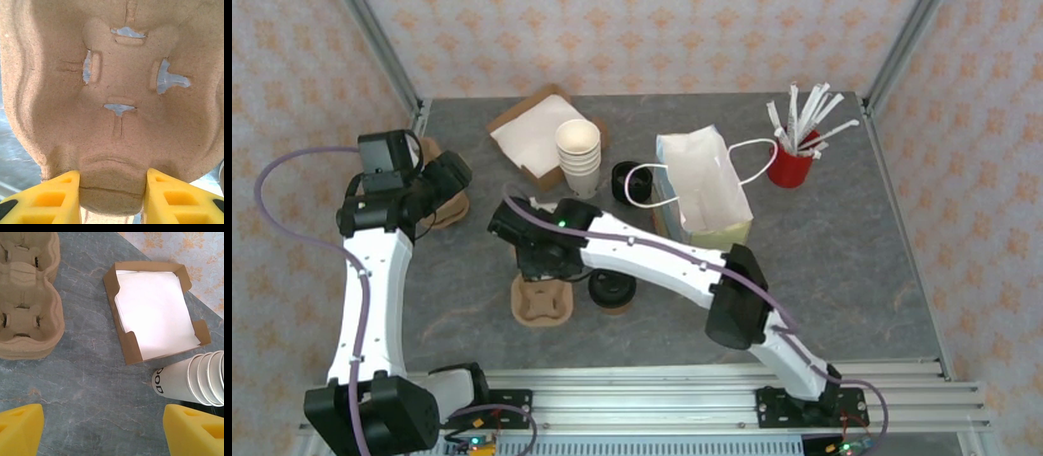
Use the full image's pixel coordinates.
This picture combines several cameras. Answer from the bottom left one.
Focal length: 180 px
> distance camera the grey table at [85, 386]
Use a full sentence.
Judging by eye, the grey table at [85, 386] is 13.3 inches from the camera.
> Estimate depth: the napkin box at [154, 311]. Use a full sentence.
Seen from the camera, the napkin box at [154, 311] lies at a depth of 16.5 inches.
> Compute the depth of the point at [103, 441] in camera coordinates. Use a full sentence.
The depth of the point at [103, 441] is 12.9 inches.
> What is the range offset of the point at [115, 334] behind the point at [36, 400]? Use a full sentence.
Along the viewing axis, the point at [115, 334] lies beyond the point at [36, 400] by 3.9 inches.
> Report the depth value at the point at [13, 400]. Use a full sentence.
The picture puts the point at [13, 400] at a depth of 11.0 inches.
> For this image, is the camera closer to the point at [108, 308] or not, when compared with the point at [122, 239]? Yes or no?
yes
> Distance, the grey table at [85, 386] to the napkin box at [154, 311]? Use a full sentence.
Between the grey table at [85, 386] and the napkin box at [154, 311], the distance is 8.9 inches.
